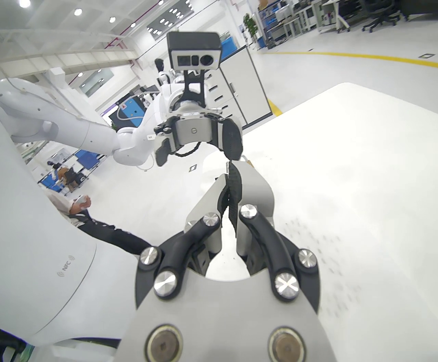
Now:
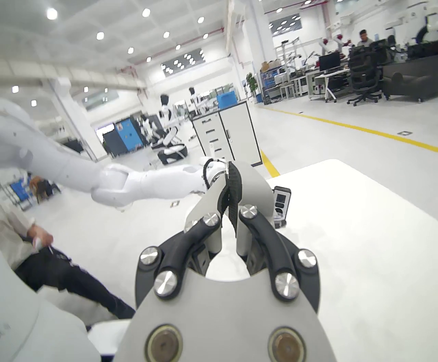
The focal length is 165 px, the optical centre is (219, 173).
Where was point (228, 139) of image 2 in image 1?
[233, 93]
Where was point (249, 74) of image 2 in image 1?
[246, 15]
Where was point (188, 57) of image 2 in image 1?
[174, 11]
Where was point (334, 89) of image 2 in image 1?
[346, 16]
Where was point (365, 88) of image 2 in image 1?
[380, 10]
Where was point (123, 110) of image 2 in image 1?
[122, 87]
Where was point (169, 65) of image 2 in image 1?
[156, 26]
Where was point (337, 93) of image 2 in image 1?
[350, 20]
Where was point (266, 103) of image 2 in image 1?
[270, 47]
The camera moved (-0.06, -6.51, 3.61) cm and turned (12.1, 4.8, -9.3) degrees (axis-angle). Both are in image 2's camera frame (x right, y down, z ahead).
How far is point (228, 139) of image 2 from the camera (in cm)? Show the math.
Same point in image 1: (233, 93)
Lens distortion: small
Without the rotation = (233, 93) rotated by (-12.1, -4.8, 9.3) degrees = (228, 135)
Disparity in y = 135 − 139 = -4 px, too small to triangulate
Depth ≈ 228.5 cm
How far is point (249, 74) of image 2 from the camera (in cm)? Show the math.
Same point in image 1: (246, 15)
Lens distortion: too large to triangulate
Depth ≈ 603.6 cm
